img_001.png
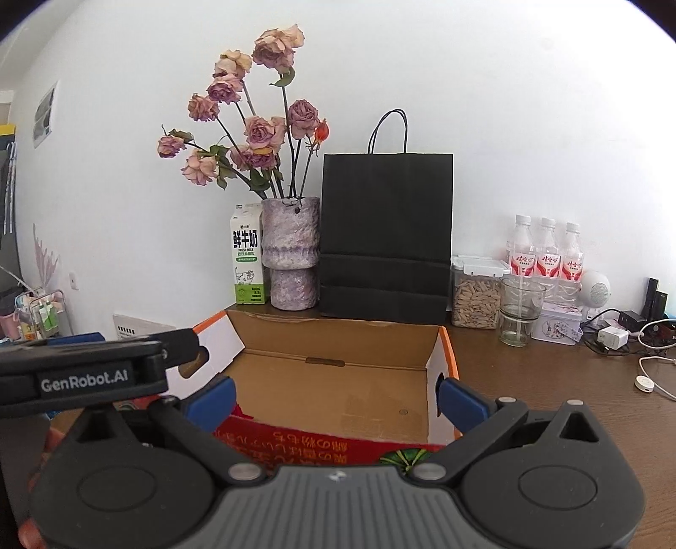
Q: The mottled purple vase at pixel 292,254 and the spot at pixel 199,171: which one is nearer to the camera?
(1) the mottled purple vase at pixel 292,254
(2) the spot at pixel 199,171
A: 2
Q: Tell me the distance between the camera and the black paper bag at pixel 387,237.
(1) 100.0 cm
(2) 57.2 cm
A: 2
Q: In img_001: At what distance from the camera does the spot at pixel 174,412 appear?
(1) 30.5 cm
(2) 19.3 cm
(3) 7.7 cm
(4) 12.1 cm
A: 3
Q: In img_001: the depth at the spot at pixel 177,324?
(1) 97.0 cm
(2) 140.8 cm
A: 1
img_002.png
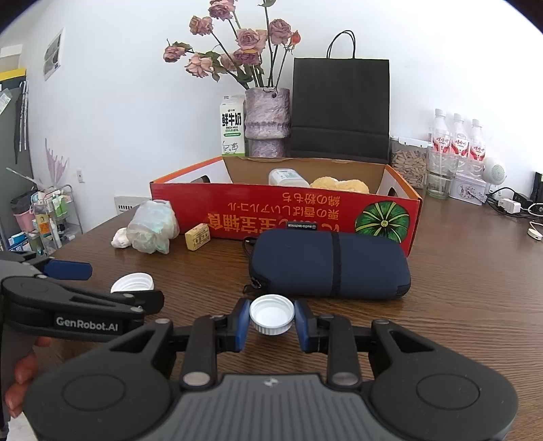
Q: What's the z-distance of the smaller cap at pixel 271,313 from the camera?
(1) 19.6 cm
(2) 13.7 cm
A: 2
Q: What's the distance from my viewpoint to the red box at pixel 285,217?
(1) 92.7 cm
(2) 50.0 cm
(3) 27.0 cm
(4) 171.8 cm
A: 3
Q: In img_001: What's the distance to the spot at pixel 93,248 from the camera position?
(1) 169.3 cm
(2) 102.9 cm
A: 2
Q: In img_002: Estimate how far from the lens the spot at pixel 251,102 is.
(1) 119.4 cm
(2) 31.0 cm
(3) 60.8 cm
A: 3
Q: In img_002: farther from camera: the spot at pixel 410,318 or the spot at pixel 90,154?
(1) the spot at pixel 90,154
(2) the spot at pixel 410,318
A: 1
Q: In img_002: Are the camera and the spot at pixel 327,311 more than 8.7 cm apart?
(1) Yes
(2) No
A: 1
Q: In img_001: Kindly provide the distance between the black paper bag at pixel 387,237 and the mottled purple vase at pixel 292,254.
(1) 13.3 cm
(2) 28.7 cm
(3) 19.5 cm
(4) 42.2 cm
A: 3
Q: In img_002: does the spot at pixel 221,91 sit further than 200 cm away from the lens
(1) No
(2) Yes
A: 1
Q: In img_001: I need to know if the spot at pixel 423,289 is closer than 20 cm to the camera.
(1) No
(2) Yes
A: 1
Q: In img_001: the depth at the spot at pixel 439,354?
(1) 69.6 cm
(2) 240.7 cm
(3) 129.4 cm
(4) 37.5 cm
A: 4
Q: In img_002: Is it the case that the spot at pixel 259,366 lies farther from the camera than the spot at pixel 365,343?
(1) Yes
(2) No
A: 1
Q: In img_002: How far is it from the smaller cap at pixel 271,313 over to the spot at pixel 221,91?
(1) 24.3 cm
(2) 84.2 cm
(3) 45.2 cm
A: 2
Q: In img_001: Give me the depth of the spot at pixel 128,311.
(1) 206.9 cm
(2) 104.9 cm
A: 2
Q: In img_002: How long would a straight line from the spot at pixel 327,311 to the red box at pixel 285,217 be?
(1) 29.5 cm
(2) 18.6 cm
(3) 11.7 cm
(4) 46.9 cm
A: 3
